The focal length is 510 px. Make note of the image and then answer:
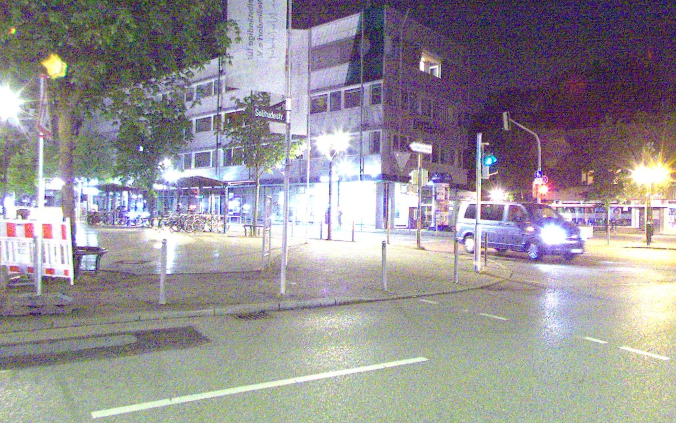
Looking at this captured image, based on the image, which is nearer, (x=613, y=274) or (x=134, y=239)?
(x=613, y=274)

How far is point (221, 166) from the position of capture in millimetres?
50473

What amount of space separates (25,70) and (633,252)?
2060 cm

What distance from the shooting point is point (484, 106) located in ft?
233

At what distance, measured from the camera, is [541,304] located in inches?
322

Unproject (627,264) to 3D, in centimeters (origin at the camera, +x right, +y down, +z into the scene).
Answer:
(856, 149, 1536)

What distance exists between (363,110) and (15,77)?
102 feet

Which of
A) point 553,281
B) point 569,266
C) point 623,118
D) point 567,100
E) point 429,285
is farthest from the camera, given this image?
point 567,100

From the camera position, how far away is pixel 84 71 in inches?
340

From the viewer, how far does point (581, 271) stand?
1318 centimetres

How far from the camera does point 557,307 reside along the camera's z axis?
26.2 feet

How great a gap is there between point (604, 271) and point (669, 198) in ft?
140

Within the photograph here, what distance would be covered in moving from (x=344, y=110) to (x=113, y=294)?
111 ft

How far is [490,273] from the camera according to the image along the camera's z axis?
12086mm

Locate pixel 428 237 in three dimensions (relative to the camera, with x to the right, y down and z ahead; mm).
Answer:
(4512, 1252, 25819)

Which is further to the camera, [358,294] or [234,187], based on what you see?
[234,187]

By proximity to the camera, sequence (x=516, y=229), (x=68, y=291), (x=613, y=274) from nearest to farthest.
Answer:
(x=68, y=291), (x=613, y=274), (x=516, y=229)

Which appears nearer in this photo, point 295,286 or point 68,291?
point 68,291

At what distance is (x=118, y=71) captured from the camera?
30.1 ft

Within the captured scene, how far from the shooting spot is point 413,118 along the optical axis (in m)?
41.1

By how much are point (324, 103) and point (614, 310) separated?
35894 millimetres

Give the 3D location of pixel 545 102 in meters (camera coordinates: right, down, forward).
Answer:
(29.61, -14.92, 74.03)

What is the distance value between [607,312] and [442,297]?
246 centimetres
